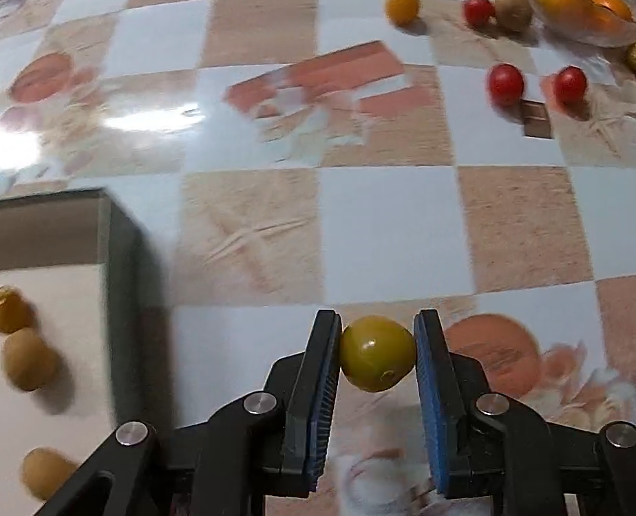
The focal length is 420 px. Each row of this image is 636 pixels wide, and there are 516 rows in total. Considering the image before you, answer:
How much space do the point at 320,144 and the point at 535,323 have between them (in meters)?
0.131

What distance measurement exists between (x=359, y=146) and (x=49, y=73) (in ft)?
0.675

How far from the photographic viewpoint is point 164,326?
0.174 m

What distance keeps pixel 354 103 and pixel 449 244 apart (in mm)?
85

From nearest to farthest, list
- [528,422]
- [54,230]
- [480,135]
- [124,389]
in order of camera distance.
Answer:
[528,422]
[124,389]
[54,230]
[480,135]

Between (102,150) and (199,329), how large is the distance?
10.8 centimetres

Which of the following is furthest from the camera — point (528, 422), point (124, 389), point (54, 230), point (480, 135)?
point (480, 135)

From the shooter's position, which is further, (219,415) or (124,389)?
(124,389)

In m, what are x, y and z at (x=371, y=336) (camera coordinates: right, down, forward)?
(0.014, 0.021, 0.112)

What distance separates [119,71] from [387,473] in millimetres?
247

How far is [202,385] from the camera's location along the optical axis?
16.7 centimetres

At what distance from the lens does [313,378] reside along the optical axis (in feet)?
0.299

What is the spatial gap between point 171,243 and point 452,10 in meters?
0.214

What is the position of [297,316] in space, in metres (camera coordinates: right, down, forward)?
(-0.009, 0.024, 0.175)

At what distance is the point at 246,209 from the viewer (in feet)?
0.617

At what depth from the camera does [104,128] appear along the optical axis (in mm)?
201

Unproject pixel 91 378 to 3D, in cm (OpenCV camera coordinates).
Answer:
(-10.2, 5.5, 16.5)

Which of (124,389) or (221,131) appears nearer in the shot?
(124,389)

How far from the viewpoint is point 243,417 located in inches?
3.11

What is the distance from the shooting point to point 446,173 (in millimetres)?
192

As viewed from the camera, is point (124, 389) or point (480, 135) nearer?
point (124, 389)

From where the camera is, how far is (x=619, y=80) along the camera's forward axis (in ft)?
0.696

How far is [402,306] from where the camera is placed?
176mm
